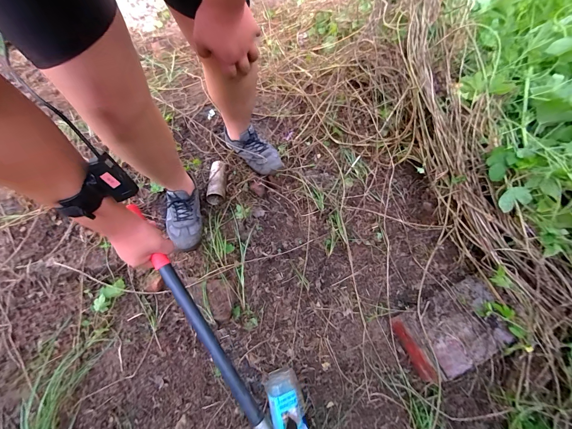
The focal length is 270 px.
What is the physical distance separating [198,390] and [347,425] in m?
0.369

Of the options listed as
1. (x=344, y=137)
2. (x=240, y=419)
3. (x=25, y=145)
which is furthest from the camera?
(x=344, y=137)

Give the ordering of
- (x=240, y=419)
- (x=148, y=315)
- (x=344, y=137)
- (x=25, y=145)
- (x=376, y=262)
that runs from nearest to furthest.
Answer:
(x=25, y=145) → (x=240, y=419) → (x=148, y=315) → (x=376, y=262) → (x=344, y=137)

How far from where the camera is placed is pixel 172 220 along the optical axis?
79.2 cm

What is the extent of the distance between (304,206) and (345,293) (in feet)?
0.971

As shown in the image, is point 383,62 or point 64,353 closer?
point 64,353

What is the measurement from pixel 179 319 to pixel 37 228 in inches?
20.99

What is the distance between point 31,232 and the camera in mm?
811

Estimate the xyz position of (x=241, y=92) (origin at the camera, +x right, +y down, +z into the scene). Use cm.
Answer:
(-11.2, -30.6, 67.2)

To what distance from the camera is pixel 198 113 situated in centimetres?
102.0

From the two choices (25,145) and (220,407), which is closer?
(25,145)

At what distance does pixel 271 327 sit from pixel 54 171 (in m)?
0.596

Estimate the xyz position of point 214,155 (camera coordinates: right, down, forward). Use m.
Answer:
(-0.253, -0.208, 0.947)

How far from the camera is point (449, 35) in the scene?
28.67 inches

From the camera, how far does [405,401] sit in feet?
2.097

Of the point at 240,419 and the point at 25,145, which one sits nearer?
the point at 25,145

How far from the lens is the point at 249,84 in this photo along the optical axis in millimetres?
667

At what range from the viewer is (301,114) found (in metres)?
1.009

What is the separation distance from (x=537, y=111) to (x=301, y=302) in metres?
0.767

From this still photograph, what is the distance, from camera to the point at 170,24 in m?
1.751

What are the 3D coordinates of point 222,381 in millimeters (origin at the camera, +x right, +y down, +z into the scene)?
(-160, 418, 673)

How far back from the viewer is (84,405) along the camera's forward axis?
626 millimetres

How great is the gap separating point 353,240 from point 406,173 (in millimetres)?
296
